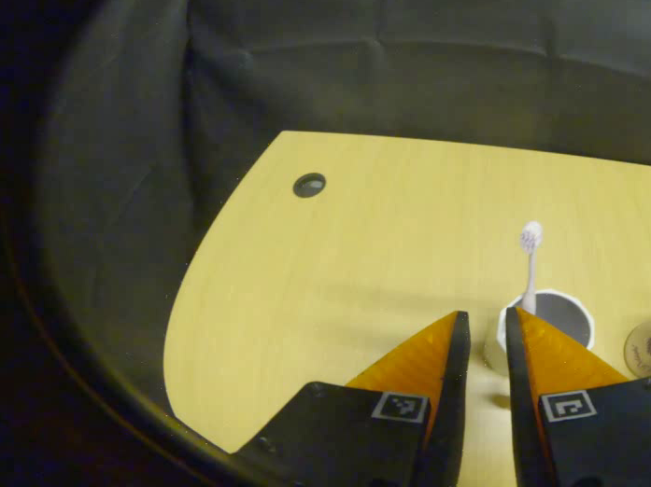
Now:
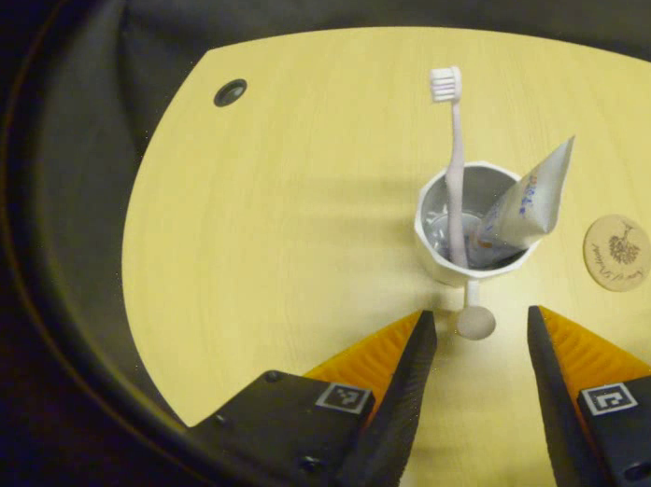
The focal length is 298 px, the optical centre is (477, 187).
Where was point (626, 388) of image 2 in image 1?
on the gripper
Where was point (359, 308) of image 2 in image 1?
hidden
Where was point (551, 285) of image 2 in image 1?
hidden
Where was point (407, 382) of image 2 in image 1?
on the gripper
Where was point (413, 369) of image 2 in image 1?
on the gripper
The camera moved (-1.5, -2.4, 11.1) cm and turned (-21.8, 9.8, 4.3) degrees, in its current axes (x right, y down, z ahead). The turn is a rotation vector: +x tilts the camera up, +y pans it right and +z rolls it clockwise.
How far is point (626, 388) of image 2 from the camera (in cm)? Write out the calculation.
Same point in image 1: it moves with the camera, so can't triangulate
Depth ≈ 6.1 cm
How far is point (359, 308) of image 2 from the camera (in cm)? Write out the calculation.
Same point in image 1: hidden, so can't triangulate
Depth ≈ 20.5 cm
